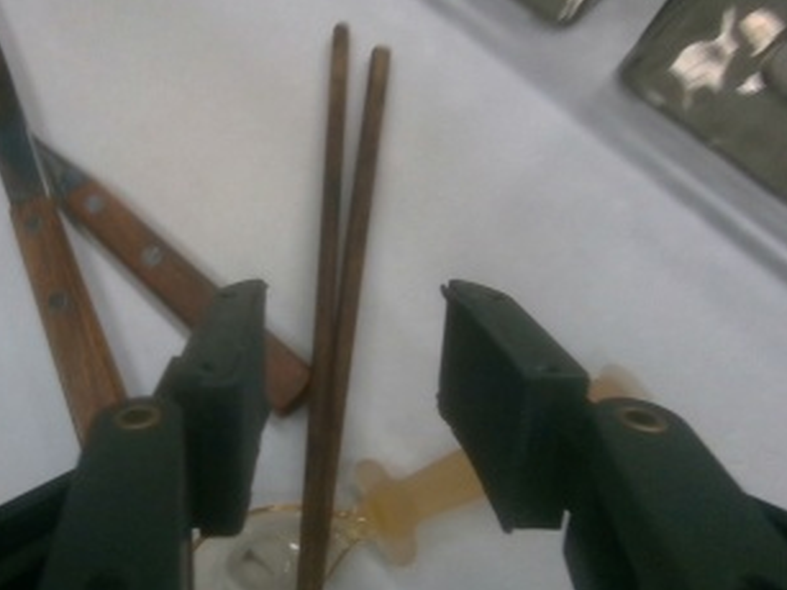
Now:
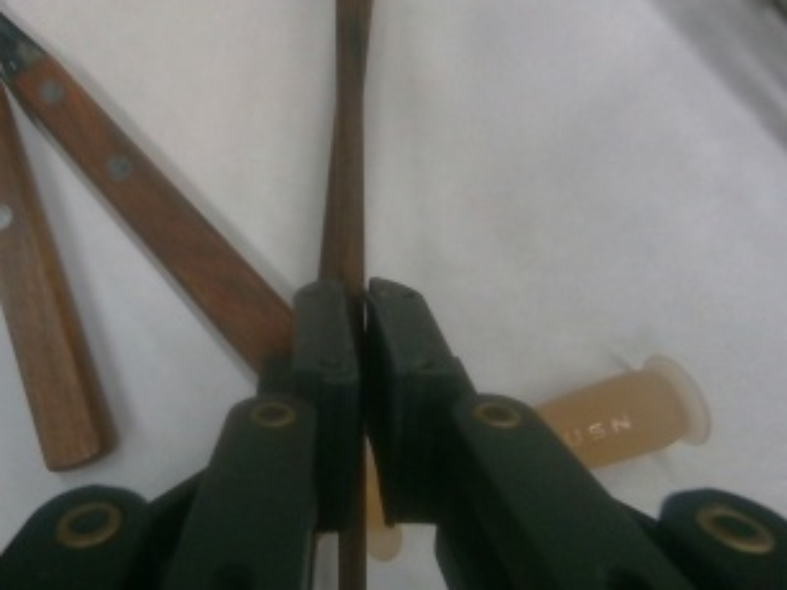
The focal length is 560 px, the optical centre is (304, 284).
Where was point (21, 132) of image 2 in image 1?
[69, 238]
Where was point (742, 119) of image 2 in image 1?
[638, 180]
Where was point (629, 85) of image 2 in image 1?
[547, 163]
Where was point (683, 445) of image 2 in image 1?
hidden
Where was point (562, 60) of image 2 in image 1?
[492, 149]
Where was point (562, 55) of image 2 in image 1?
[492, 145]
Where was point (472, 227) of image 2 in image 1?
[440, 280]
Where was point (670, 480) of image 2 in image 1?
hidden
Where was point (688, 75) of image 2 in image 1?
[591, 152]
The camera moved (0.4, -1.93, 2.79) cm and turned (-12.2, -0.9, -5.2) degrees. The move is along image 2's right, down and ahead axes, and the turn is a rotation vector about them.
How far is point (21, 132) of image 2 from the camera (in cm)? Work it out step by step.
In image 1: (69, 238)
Lens distortion: small
Without the rotation = (69, 238) rotated by (12.2, 0.9, 5.2) degrees = (80, 93)
Disparity in x = 80 - 21 = 59 px
Pixels from centre = 80 - 304 = -224 px
Depth = (focal length * move right - pixels from centre * move ahead) / disparity = (560 * 0.4 - (-224) * 2.79) / 59 = (224 - (-624.96)) / 59 = 848.96 / 59 = 14.4 cm
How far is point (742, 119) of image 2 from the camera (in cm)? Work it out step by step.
In image 1: (638, 180)
Lens distortion: small
Without the rotation = (638, 180) rotated by (12.2, 0.9, 5.2) degrees = (685, 82)
Disparity in x = 685 - 742 = -57 px
Pixels from centre = 685 - 304 = 381 px
Depth = (focal length * move right - pixels from centre * move ahead) / disparity = (560 * 0.4 - 381 * 2.79) / (-57) = (224 - 1062.99) / (-57) = -838.99 / (-57) = 14.7 cm
